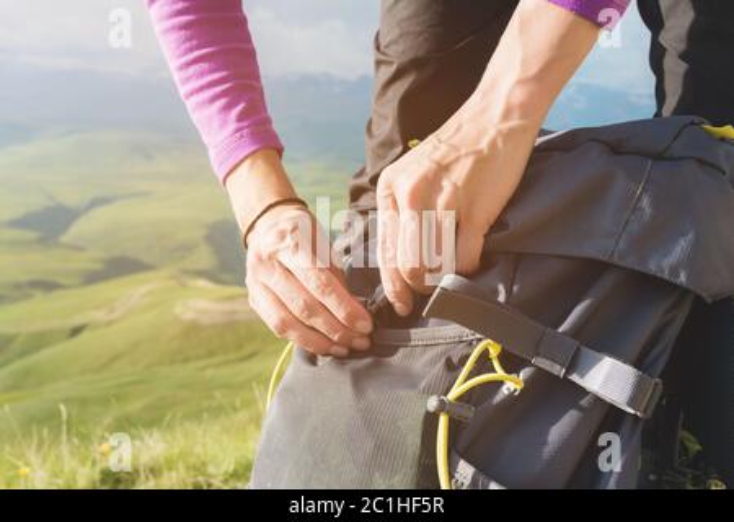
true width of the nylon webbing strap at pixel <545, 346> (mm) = 30
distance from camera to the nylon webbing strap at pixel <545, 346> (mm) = 986
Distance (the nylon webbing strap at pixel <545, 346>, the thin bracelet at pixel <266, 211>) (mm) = 282
